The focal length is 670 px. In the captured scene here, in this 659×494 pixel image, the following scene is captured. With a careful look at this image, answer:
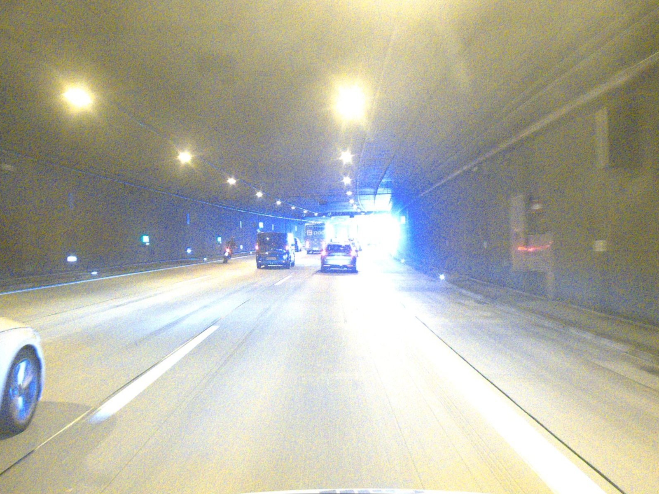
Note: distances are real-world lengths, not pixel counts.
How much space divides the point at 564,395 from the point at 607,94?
758cm

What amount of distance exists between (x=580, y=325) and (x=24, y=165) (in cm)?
1969

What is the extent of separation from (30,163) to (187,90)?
10.6 meters

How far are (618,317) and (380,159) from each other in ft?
65.0

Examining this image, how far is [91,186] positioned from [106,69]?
16892 mm

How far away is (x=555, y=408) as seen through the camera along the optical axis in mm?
6255

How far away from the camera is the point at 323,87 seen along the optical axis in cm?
1639

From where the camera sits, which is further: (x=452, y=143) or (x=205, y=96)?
(x=452, y=143)

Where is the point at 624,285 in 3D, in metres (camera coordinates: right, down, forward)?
(5.33, 0.66, 11.96)

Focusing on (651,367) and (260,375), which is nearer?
(260,375)

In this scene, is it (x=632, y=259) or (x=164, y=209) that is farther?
(x=164, y=209)

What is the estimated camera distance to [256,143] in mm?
24920

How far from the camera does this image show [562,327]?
12322 mm

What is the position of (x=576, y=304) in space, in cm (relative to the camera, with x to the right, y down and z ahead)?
(535, 118, 1433)

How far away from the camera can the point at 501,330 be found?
38.4ft

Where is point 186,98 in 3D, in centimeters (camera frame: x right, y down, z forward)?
(-364, -361, 1697)

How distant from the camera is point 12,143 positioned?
21874 millimetres

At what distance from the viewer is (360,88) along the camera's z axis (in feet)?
54.3

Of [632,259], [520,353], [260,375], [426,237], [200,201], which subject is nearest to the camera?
[260,375]

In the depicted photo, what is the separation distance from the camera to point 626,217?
1179 centimetres

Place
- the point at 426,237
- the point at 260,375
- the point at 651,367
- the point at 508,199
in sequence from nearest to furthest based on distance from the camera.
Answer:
the point at 260,375, the point at 651,367, the point at 508,199, the point at 426,237

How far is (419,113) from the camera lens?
20029 mm

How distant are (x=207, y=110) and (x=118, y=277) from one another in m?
11.6
